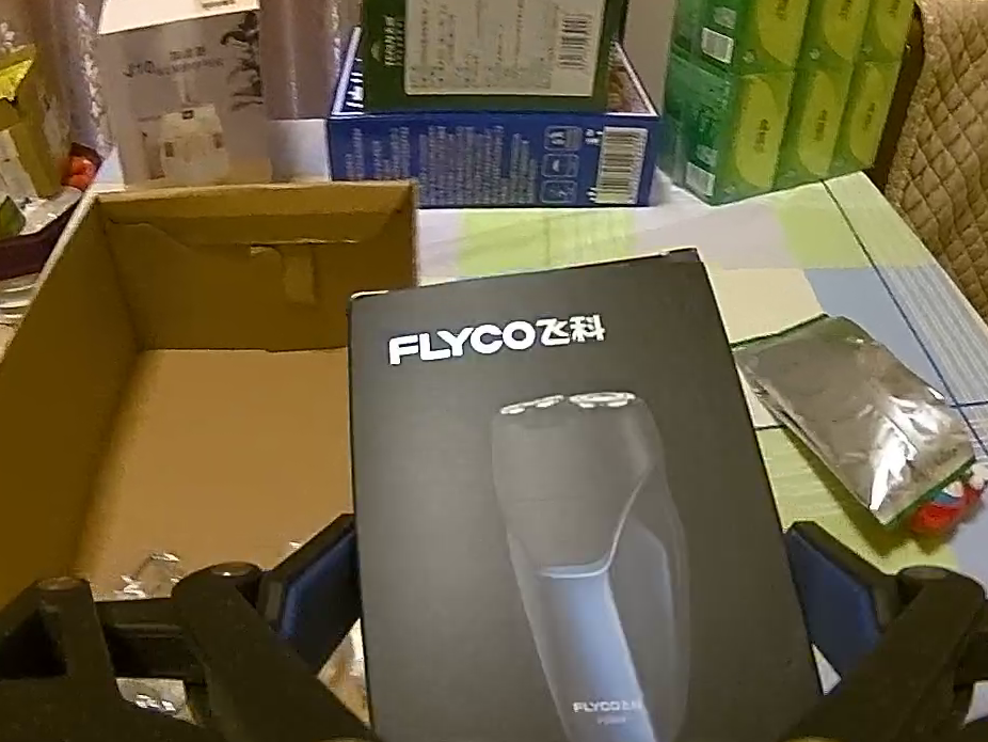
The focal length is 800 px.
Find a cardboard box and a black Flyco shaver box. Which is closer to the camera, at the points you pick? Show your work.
Cardboard box: pixel (569, 156), depth ≈ 66.4 cm
Black Flyco shaver box: pixel (575, 575), depth ≈ 12.5 cm
Depths: 12.5 < 66.4
Answer: black Flyco shaver box
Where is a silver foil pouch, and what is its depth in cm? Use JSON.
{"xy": [882, 430], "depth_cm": 45.3}
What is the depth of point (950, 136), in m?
0.862
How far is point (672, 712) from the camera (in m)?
0.112
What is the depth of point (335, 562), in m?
0.124
